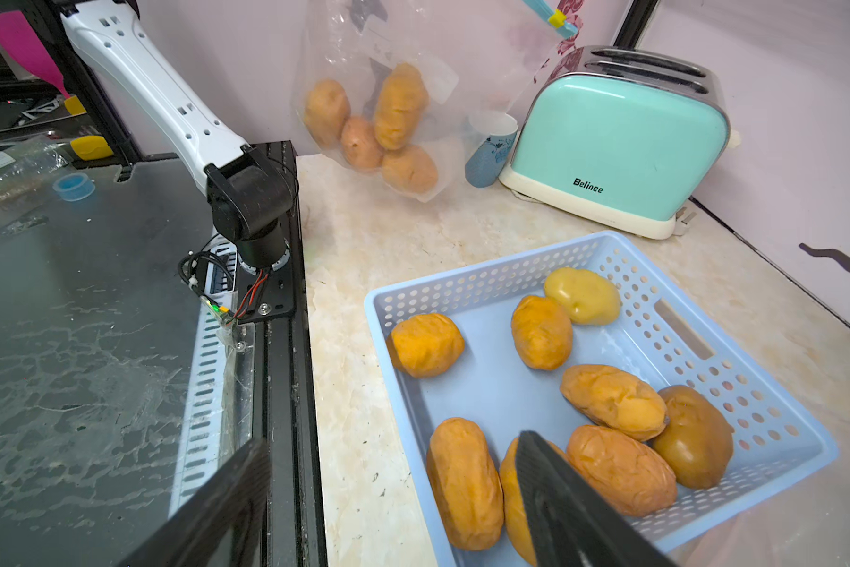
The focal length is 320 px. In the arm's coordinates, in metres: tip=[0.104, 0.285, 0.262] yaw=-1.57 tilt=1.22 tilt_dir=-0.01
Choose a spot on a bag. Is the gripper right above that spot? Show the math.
Bag: pixel (377, 127)
Spot straight below the gripper: (383, 543)
Error right in the image ≈ -0.024 m
Error up in the image ≈ 0.398 m
Image right, in the arm's axes = (cos(yaw), sin(yaw)) = (cos(-1.57), sin(-1.57)) = (0.001, -1.000)
Image up, in the arm's axes = (-sin(yaw), cos(yaw)) = (1.000, 0.001)
Move = error right × image right + error up × image up = -0.024 × (0.001, -1.000) + 0.398 × (1.000, 0.001) = (0.398, 0.024) m
Goal = tip + move = (0.104, 0.285) + (0.398, 0.024) = (0.502, 0.309) m
Length of the move = √(0.398² + 0.024²) = 0.399 m
Lined up (within 0.02 m)? 0.399 ≥ 0.02, so no
